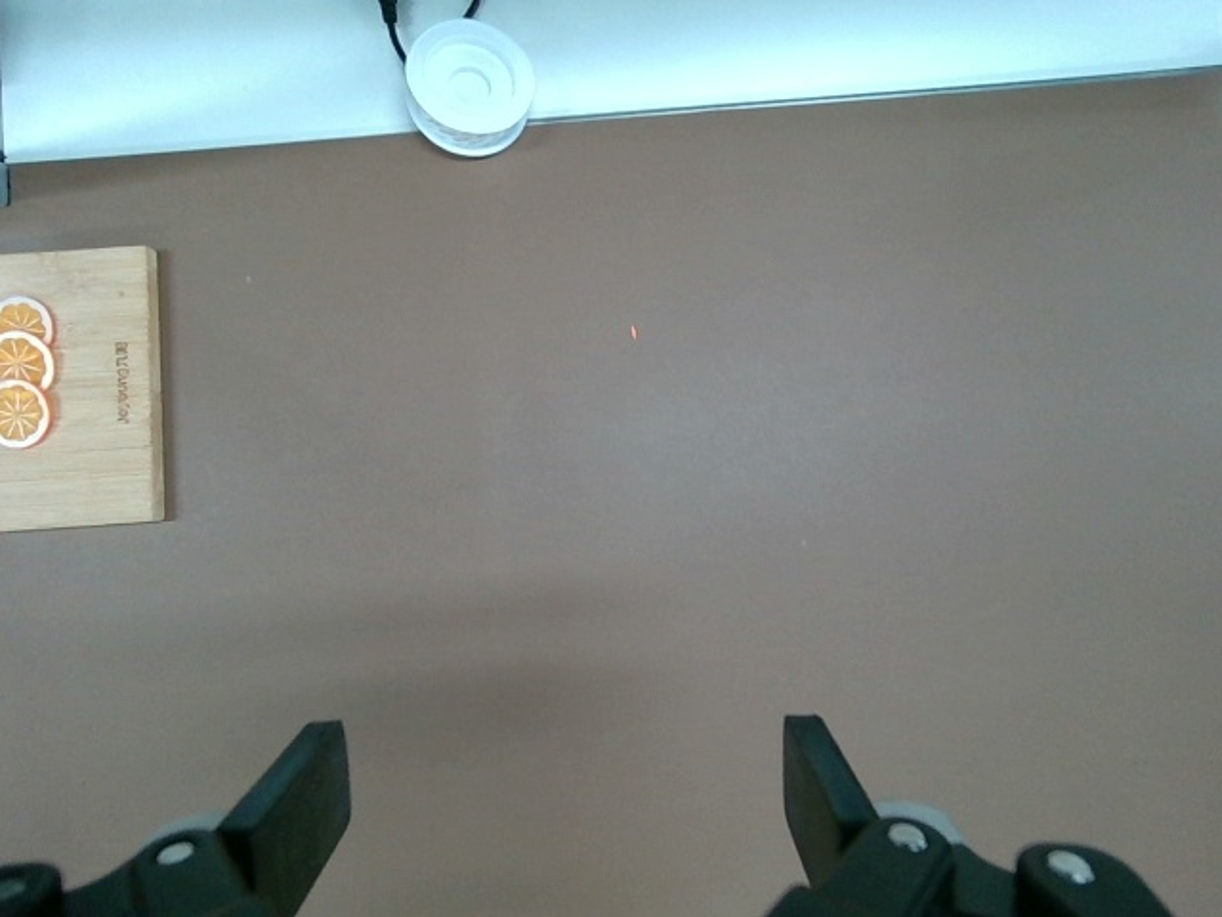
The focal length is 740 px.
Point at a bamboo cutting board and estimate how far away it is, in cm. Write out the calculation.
Position in the image: (79, 310)
Opposite edges: (74, 250), (82, 523)
Apparent span = √((82 - 74)² + (523 - 250)²) = 273 px
Actual span ≈ 23.4 cm
Depth = focal length · actual span / apparent span = 740 · 23.4 / 273 = 63.4 cm
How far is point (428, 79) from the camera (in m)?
0.61
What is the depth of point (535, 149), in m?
0.65
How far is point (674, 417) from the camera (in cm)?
63.6
